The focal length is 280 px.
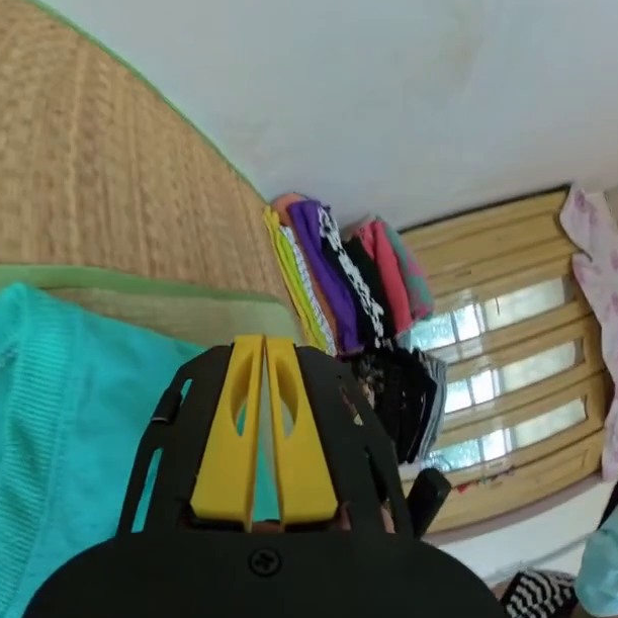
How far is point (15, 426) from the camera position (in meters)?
0.068

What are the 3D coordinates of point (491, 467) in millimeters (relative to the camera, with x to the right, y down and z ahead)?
(1156, 904, 1387)

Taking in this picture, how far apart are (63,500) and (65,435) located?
0.031 metres

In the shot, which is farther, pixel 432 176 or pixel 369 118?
pixel 432 176

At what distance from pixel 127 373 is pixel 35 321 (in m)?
0.064

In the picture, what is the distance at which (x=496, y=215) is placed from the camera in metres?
1.381

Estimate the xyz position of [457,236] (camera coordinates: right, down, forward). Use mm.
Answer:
(801, -403, 1428)

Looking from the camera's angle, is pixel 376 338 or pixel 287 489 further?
pixel 376 338

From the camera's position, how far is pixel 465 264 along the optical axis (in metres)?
1.416

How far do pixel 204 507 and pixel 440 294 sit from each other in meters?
1.575

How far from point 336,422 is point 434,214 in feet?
5.117

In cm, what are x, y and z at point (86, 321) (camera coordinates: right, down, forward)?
(-11.3, 0.3, 11.8)

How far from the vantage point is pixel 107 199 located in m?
0.179

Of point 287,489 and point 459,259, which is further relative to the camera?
point 459,259

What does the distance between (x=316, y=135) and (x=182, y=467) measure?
23.71 inches

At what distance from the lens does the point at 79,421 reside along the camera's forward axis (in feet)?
0.329

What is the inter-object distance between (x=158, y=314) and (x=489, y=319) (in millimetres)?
1626

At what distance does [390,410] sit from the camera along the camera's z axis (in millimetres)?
963

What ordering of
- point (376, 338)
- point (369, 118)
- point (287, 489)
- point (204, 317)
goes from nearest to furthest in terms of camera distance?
point (287, 489), point (204, 317), point (369, 118), point (376, 338)

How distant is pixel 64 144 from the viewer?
0.140 meters

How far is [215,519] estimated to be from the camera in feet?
0.172

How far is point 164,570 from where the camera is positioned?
0.112 feet

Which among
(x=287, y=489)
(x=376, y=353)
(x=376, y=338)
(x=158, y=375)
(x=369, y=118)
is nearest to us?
(x=287, y=489)
